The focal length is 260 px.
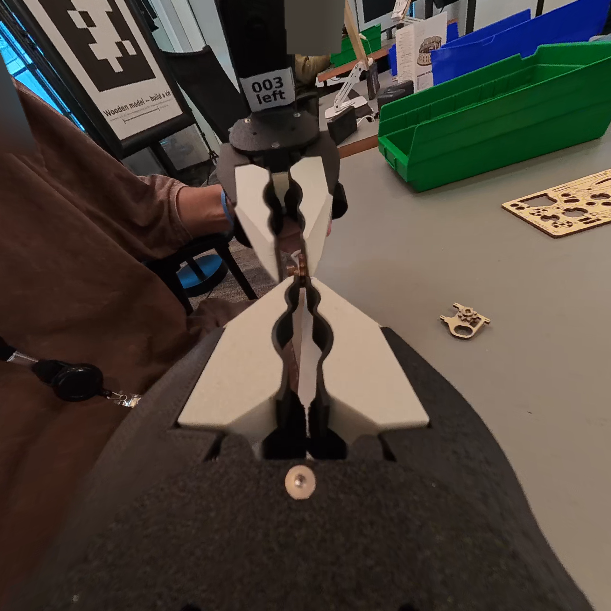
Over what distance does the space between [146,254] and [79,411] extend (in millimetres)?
239

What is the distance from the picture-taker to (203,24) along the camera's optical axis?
374.5cm

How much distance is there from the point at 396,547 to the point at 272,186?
19.8cm

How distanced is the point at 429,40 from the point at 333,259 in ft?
2.949

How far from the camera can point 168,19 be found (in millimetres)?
3497

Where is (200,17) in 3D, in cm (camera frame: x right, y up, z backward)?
(-152.2, 416.5, -370.9)

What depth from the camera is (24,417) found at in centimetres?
19.3

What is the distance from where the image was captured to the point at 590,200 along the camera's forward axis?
29.4 centimetres

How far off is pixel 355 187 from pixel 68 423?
55.3 cm

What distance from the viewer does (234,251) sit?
77.32 inches

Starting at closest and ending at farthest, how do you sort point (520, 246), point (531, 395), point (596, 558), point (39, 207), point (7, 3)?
point (596, 558), point (531, 395), point (39, 207), point (520, 246), point (7, 3)

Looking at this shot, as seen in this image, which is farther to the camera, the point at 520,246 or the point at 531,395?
the point at 520,246

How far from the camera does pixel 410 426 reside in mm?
63

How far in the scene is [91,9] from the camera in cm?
41.9

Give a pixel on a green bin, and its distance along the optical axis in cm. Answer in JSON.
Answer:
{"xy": [496, 132], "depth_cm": 36.6}

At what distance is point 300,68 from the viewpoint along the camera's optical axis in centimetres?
159.5

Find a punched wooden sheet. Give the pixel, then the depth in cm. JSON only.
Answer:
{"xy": [561, 208], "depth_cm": 29.9}

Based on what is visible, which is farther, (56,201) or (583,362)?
(56,201)

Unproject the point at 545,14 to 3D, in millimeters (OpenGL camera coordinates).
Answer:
(508, 615, -542)
